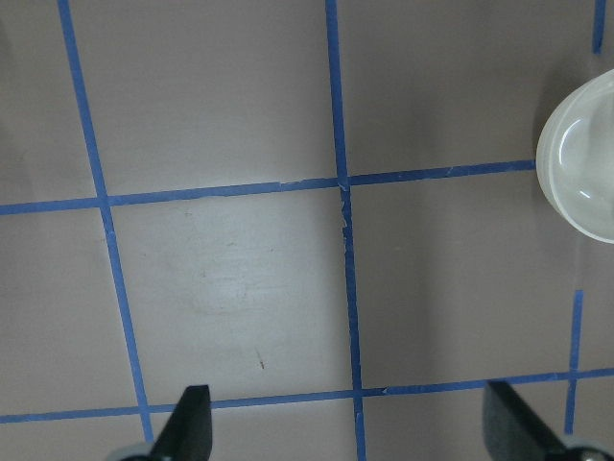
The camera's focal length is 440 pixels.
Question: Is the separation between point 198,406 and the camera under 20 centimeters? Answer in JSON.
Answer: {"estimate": true}

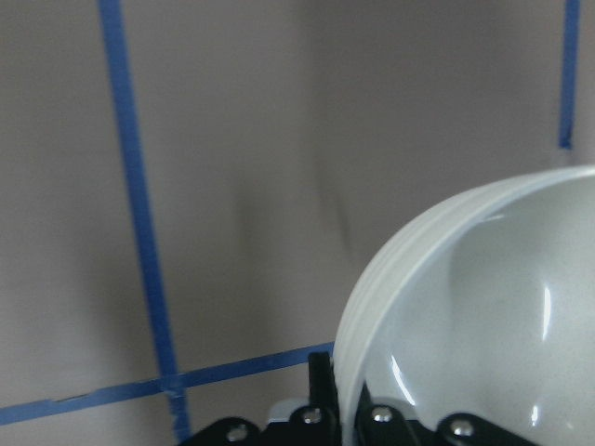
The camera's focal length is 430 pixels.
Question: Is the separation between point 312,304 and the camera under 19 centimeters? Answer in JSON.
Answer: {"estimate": false}

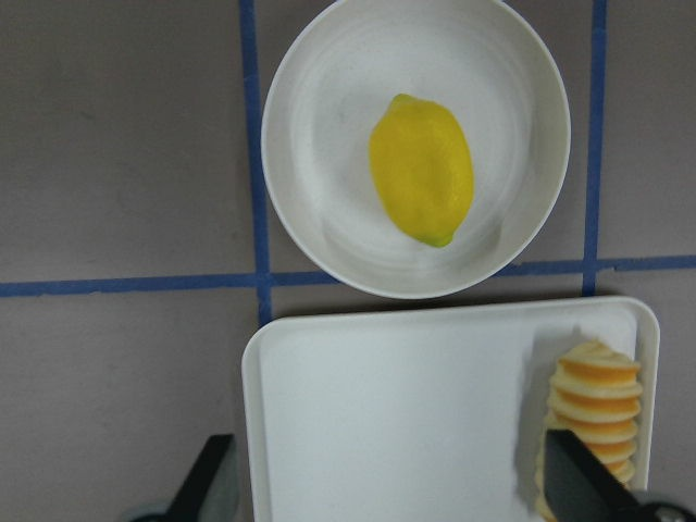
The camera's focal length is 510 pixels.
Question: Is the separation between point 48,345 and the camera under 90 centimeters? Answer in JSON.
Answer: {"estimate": true}

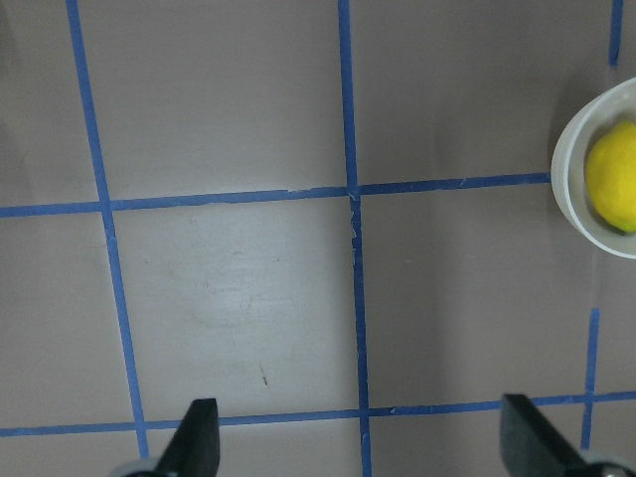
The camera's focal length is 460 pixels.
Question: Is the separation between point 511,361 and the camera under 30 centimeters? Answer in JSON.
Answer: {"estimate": false}

